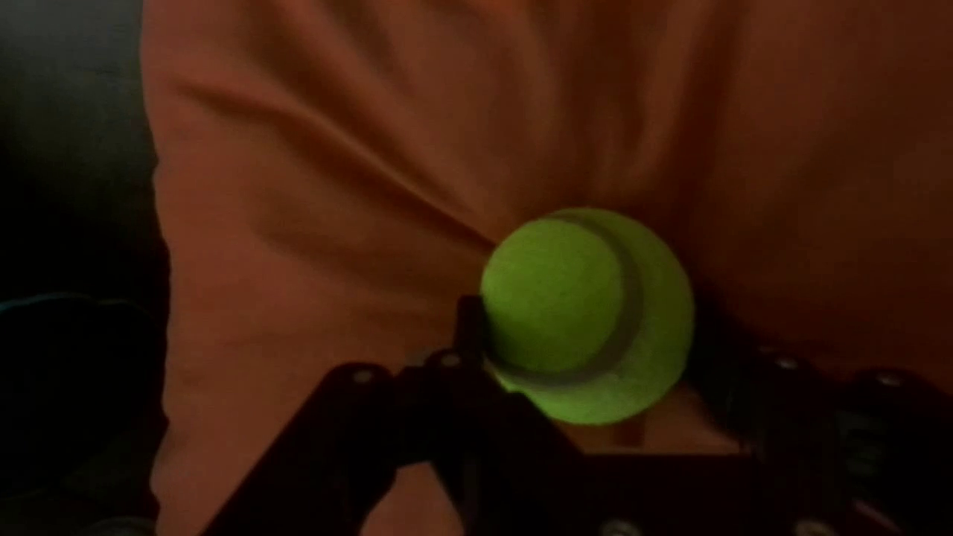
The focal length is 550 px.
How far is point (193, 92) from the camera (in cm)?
19.6
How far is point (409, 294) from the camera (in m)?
0.176
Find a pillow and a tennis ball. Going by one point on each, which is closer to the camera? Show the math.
Pillow: pixel (378, 129), depth ≈ 17.4 cm
Tennis ball: pixel (584, 287), depth ≈ 13.9 cm
Compare the depths: 13.9 < 17.4
Closer: tennis ball
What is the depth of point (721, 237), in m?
0.150
